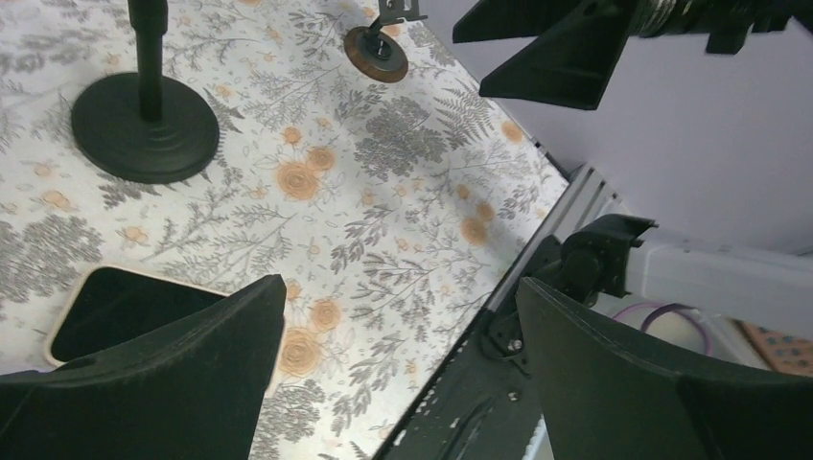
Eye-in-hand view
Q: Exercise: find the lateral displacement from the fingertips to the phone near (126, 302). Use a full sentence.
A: For the fingers to line up with the phone near (126, 302), the hand should shift 20.4 cm left.
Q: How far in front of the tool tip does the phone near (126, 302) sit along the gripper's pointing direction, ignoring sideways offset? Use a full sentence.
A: In the pointing direction, the distance still to close between the jaws and the phone near (126, 302) is 7.1 cm.
